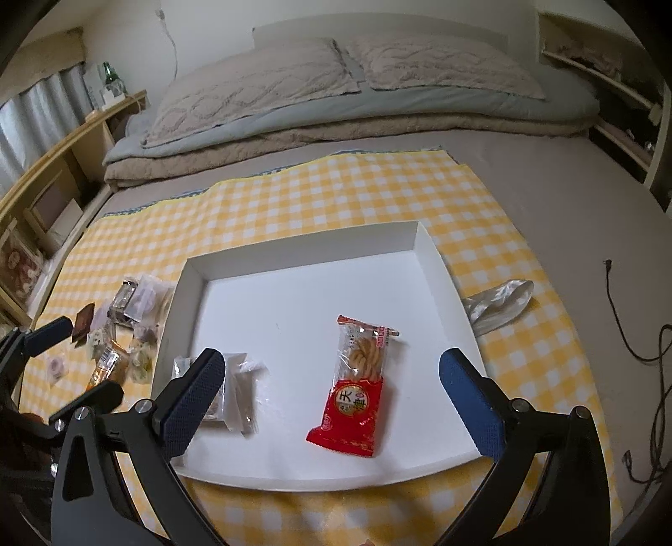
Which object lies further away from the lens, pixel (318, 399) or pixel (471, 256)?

pixel (471, 256)

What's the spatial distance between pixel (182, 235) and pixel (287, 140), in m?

0.382 m

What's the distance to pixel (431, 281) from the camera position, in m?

0.284 m

